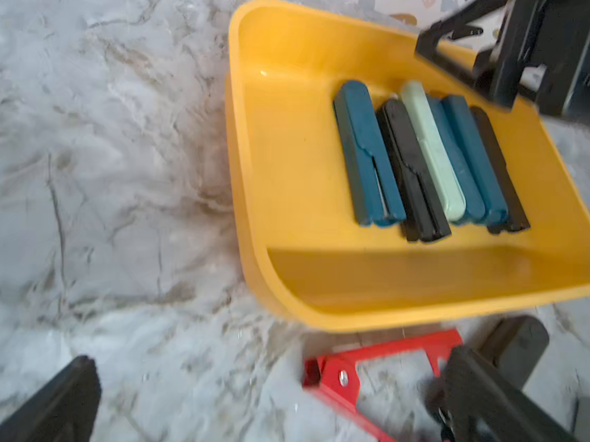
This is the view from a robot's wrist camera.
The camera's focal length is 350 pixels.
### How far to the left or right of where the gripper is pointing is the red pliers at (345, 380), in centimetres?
Close to 5.3cm right.

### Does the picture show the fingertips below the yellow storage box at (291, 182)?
Yes.

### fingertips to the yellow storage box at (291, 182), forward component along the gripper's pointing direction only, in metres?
Estimated 0.208m.

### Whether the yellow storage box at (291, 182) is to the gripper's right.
Yes.

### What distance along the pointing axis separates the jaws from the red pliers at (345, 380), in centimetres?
8.6cm ahead.

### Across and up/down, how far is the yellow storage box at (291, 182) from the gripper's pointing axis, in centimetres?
It's 2.3cm right and 6.0cm down in the gripper's frame.

